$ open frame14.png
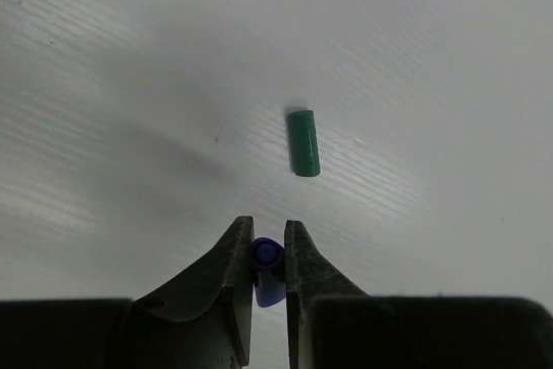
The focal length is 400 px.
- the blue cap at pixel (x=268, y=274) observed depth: 126 mm
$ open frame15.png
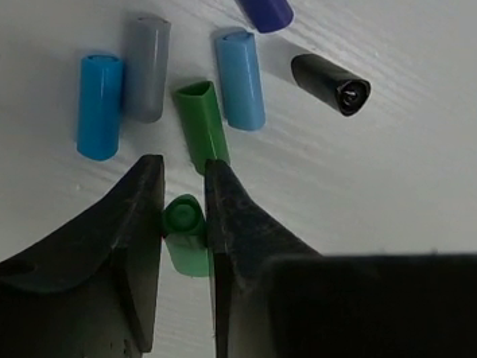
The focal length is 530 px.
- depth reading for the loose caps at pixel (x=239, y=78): 165 mm
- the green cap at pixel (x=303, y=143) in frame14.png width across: 14 mm
